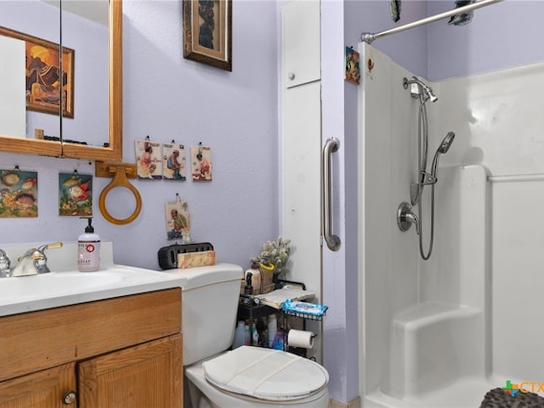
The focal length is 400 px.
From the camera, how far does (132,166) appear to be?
1616 millimetres

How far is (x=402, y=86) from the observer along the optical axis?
2.19 meters

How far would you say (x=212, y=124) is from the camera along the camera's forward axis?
6.26 feet

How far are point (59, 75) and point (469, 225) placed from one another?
2180 mm

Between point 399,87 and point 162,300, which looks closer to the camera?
point 162,300

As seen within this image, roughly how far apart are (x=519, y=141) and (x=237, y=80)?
1.58 meters

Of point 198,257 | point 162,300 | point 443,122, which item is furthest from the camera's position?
point 443,122

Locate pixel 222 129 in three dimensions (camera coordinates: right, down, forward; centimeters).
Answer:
(-24, -36, 195)

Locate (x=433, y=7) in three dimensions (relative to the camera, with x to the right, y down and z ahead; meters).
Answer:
(1.04, -1.27, 2.56)

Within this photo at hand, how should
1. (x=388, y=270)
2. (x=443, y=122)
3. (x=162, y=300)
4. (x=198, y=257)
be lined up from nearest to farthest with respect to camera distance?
(x=162, y=300) → (x=198, y=257) → (x=388, y=270) → (x=443, y=122)

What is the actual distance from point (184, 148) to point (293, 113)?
64 cm

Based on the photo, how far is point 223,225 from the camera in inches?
76.8

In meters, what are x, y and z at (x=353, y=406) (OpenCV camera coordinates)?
(0.37, 0.93, 1.82)

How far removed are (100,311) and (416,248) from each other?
71.5 inches

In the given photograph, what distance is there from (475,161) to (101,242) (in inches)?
81.2

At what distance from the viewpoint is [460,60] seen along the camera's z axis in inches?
95.9

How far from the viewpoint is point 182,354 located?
1.28 meters

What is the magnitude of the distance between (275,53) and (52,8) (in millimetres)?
1125

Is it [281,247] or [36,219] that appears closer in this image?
[36,219]

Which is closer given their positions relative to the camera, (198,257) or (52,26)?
(52,26)

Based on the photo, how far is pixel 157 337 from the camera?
1211 mm

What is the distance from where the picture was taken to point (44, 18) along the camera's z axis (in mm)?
1394

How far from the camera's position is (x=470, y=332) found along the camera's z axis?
2.22 m
